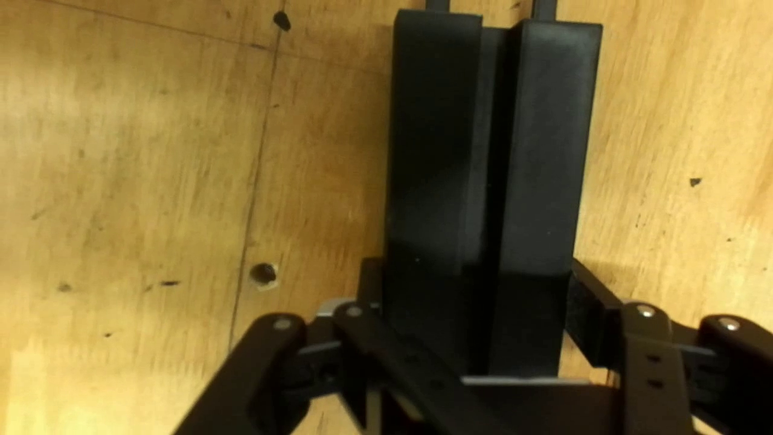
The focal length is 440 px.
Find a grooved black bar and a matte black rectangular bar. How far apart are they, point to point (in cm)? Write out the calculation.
Grooved black bar: at (436, 55), depth ≈ 12.9 cm
Matte black rectangular bar: at (551, 65), depth ≈ 13.1 cm
Difference across the image ≈ 3.5 cm
Depth difference = 13.1 − 12.9 = 0.2 cm
Straight-line distance = √(difference across the image² + depth difference²) = √(3.5² + 0.2²) = 3.5 cm
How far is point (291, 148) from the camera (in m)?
0.159
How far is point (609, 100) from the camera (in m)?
0.164
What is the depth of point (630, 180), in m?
0.169
